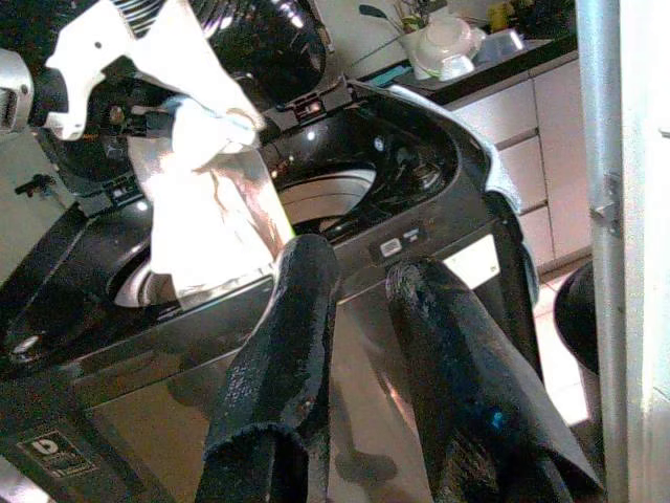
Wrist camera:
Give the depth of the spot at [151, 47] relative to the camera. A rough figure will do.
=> The camera is separated from the spot at [151, 47] by 29 cm.
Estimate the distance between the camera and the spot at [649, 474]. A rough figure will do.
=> The camera sees the spot at [649, 474] at a depth of 42 cm.
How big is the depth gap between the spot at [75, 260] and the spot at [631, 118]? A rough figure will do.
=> The depth gap between the spot at [631, 118] and the farther spot at [75, 260] is 40 cm.
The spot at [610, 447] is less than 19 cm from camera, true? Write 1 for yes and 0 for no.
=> 0
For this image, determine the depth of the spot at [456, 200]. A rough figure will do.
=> Along the camera's viewing axis, the spot at [456, 200] is 39 cm out.
